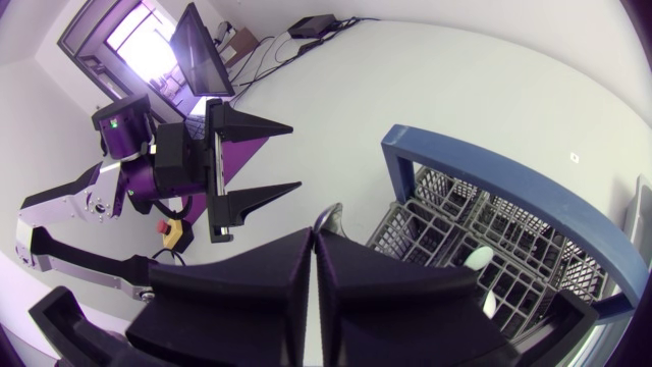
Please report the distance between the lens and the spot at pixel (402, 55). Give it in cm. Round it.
50
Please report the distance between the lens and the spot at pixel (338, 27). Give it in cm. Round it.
76
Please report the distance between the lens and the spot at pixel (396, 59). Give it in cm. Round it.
50
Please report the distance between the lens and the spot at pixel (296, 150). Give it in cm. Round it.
50
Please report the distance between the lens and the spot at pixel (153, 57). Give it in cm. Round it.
298
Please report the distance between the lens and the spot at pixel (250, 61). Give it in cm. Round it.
110
